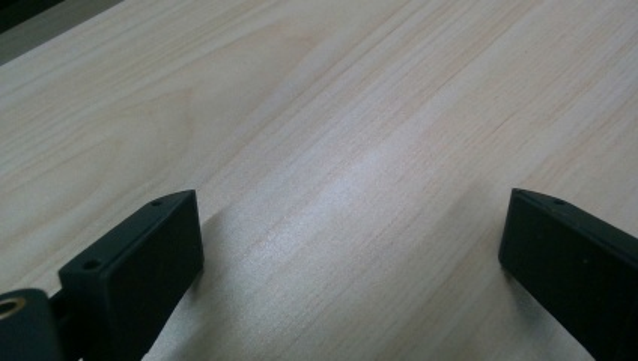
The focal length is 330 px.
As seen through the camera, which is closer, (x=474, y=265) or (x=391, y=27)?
(x=474, y=265)

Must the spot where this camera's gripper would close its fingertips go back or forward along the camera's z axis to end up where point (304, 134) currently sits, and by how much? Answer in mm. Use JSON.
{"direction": "forward", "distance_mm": 30}

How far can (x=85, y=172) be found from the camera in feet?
0.448

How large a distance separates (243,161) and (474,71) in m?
0.117

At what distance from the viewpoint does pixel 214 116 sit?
5.79 inches

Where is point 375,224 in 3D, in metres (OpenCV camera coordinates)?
(0.022, 0.017, 0.125)

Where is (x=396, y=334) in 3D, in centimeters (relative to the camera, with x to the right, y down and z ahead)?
(2.7, 5.2, 10.9)

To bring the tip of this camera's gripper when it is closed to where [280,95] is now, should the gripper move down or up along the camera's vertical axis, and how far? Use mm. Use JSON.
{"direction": "up", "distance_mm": 46}

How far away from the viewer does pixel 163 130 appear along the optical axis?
145 mm

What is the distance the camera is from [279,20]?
17.2 centimetres

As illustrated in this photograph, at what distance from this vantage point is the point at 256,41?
166 millimetres

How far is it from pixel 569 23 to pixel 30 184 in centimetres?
26.5

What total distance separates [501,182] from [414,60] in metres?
0.071

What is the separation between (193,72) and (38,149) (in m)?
0.075

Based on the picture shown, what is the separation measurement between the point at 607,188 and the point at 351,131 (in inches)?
4.16

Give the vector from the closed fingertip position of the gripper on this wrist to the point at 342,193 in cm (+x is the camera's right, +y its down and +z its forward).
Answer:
(-0.1, -0.1, 1.8)

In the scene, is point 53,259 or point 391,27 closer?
point 53,259

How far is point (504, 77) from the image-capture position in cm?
15.3

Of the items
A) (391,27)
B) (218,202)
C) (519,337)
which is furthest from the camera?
(391,27)

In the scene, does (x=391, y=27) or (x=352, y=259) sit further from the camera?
(x=391, y=27)

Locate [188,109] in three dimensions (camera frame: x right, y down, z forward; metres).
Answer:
(-0.059, -0.033, 0.149)

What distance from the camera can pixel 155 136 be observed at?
0.471 ft

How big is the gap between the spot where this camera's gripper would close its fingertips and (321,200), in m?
0.019

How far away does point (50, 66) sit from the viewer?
16.2cm

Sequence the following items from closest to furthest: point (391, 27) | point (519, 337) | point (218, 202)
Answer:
point (519, 337) → point (218, 202) → point (391, 27)

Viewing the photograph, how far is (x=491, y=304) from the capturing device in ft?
0.361

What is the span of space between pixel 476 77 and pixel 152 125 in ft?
0.497
